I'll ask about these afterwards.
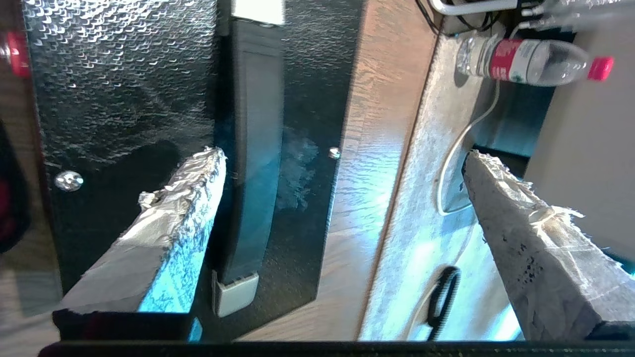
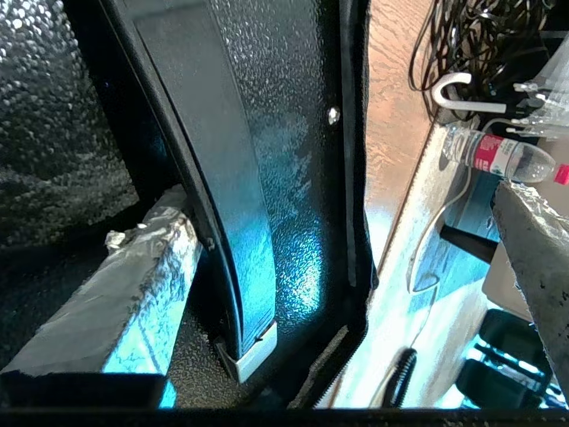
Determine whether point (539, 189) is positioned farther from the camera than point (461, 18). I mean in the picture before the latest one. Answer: Yes.
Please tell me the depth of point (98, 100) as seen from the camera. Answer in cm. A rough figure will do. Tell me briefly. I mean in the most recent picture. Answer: The camera is separated from point (98, 100) by 19cm.
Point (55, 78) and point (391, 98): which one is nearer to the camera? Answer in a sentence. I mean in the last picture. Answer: Of point (55, 78) and point (391, 98), the shallower in depth is point (55, 78).
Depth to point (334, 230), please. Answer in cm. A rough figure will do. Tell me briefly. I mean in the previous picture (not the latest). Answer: The distance from the camera to point (334, 230) is 45cm.
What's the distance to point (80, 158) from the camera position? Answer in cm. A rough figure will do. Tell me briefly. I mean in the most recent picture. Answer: The picture puts point (80, 158) at a depth of 19cm.
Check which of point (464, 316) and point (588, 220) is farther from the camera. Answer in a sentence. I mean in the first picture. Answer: Out of point (464, 316) and point (588, 220), the one further from the camera is point (464, 316).
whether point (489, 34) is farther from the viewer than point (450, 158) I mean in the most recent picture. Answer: No.
